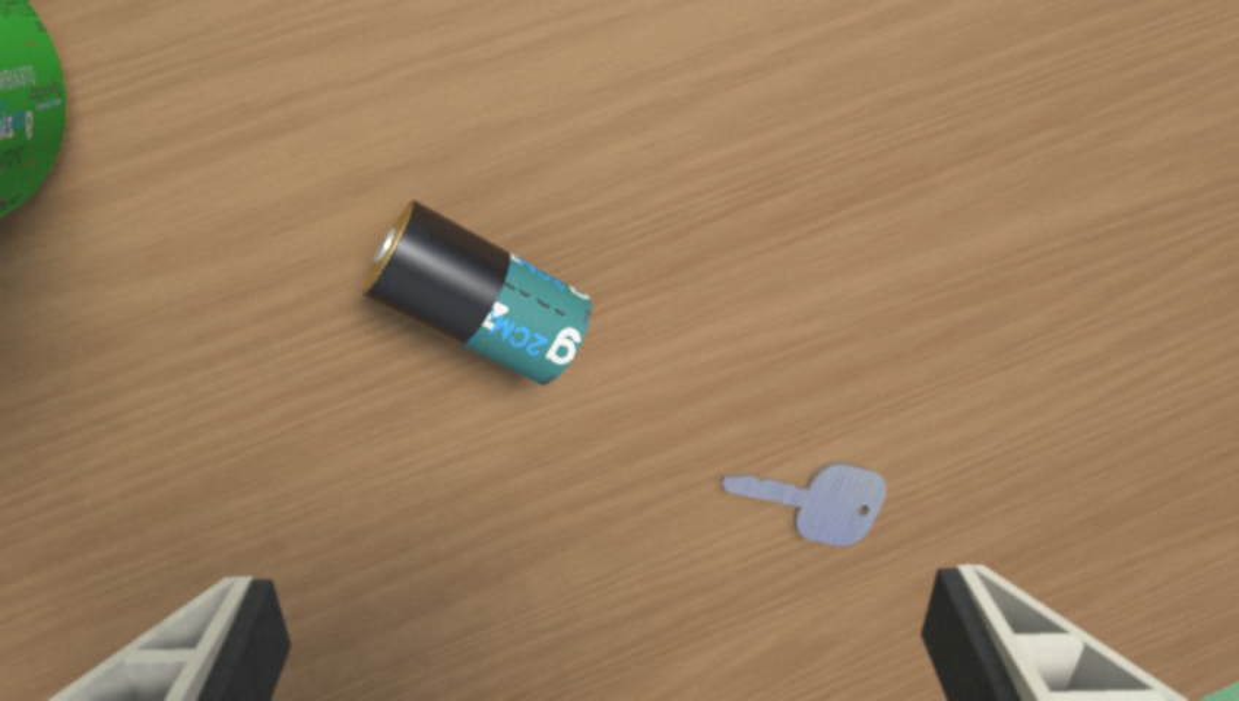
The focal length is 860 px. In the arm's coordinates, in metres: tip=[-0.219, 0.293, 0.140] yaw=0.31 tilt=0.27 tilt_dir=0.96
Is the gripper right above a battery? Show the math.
Battery: pixel (478, 295)
Where the gripper would land: (500, 302)
Gap right in the picture ≈ -0.004 m
Gap up in the picture ≈ 0.002 m
Picture right, in the arm's axes = (cos(yaw), sin(yaw)) = (cos(0.31), sin(0.31)) = (0.952, 0.305)
Picture up, in the arm's axes = (-sin(yaw), cos(yaw)) = (-0.305, 0.952)
Move = gap right · picture right + gap up · picture up = -0.004 · (0.952, 0.305) + 0.002 · (-0.305, 0.952) = (-0.004, 0.001) m
Target = tip + move = (-0.219, 0.293) + (-0.004, 0.001) = (-0.223, 0.294) m
Length of the move = √((-0.004)² + 0.001²) = 0.004 m
Lined up (within 0.02 m)? 0.004 < 0.02, so yes
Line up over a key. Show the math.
Key: pixel (823, 500)
Where the gripper would land: (500, 302)
Gap right in the picture ≈ 0.100 m
Gap up in the picture ≈ -0.082 m
Picture right, in the arm's axes = (cos(yaw), sin(yaw)) = (cos(0.31), sin(0.31)) = (0.952, 0.305)
Picture up, in the arm's axes = (-sin(yaw), cos(yaw)) = (-0.305, 0.952)
Move = gap right · picture right + gap up · picture up = 0.100 · (0.952, 0.305) + (-0.082) · (-0.305, 0.952) = (0.120, -0.048) m
Target = tip + move = (-0.219, 0.293) + (0.120, -0.048) = (-0.099, 0.245) m
Length of the move = √(0.120² + (-0.048)²) = 0.129 m
Lined up before the move (within 0.02 m)? 0.129 ≥ 0.02, so no
